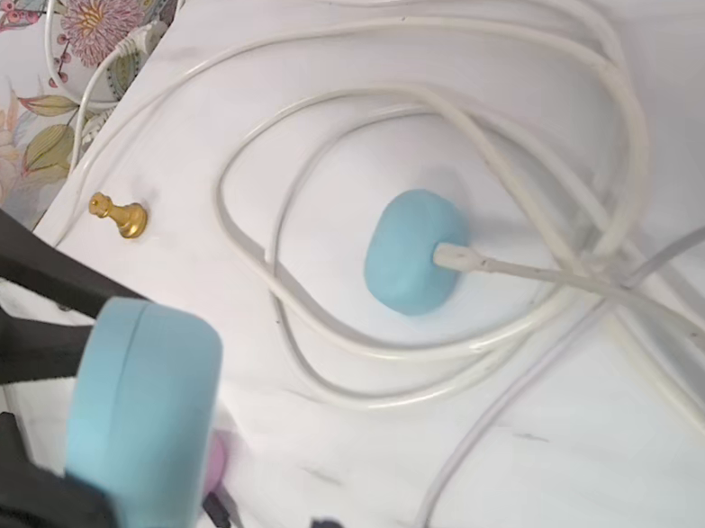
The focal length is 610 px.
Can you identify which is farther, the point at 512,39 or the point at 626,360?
the point at 512,39

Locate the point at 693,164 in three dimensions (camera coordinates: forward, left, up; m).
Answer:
(0.297, -0.132, 0.039)

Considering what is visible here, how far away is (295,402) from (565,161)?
0.177m

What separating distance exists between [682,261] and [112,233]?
388 millimetres

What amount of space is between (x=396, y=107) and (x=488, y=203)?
0.085 meters

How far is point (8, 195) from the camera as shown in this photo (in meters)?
0.608

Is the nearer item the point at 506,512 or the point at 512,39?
the point at 506,512

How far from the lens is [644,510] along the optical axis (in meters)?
0.267

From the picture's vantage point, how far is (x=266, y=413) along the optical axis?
35.8 cm

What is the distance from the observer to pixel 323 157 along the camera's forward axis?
0.397 m

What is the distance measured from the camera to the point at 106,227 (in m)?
0.497

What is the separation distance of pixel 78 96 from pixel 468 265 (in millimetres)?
486

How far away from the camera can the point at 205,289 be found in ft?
1.356

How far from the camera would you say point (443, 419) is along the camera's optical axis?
310mm

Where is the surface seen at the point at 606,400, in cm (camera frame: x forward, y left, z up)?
(28.3, -9.4, -5.0)

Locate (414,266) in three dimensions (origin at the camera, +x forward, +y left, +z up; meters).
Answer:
(0.310, -0.026, 0.000)

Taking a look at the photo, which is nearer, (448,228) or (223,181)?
(448,228)

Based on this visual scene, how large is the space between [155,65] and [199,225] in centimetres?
19.2

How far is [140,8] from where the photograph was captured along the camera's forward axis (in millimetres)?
594

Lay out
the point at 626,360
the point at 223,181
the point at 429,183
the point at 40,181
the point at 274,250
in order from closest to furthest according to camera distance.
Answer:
the point at 626,360 → the point at 429,183 → the point at 274,250 → the point at 223,181 → the point at 40,181

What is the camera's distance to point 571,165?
318 mm

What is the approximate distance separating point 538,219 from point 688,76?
82mm

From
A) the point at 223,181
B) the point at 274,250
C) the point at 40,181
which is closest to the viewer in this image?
the point at 274,250
